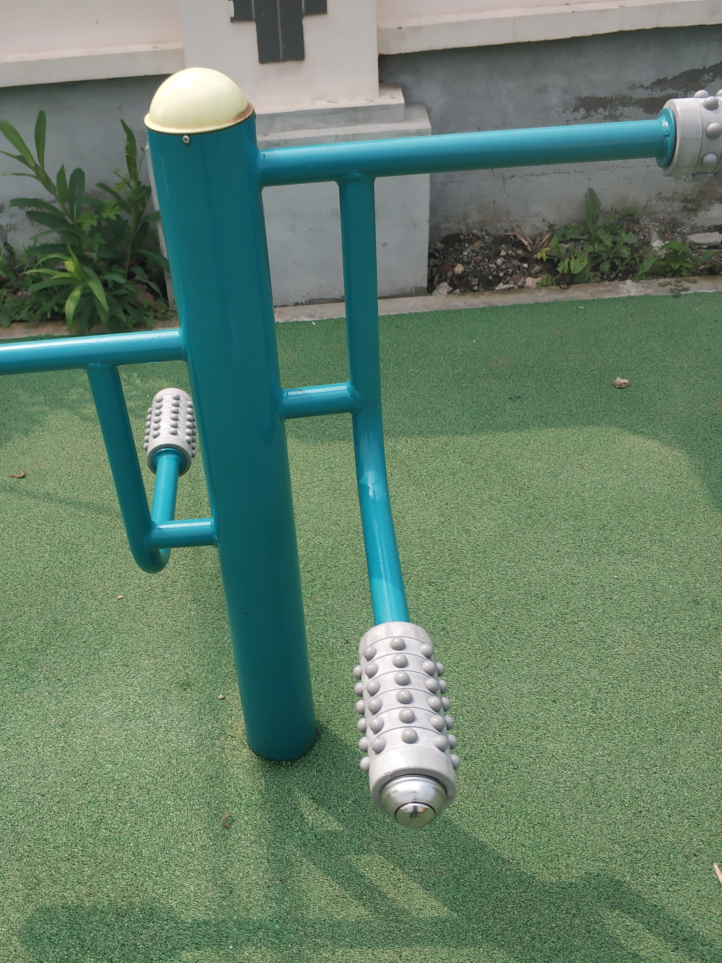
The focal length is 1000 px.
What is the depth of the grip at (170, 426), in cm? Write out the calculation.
Edge pixels: (179, 388), (179, 476)
Real span ≈ 16.3 cm
Apparent span = 476 − 388 = 88 px
Distance from the camera = focal length × real span ÷ apparent span = 1000 × 16.3 ÷ 88 = 185.2 cm
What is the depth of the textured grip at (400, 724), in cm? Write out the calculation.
Edge pixels: (397, 621), (415, 827)
Real span ≈ 20.7 cm
Apparent span = √((415 − 397)² + (827 − 621)²) = 207 px
Distance from the camera = focal length × real span ÷ apparent span = 1000 × 20.7 ÷ 207 = 100.0 cm
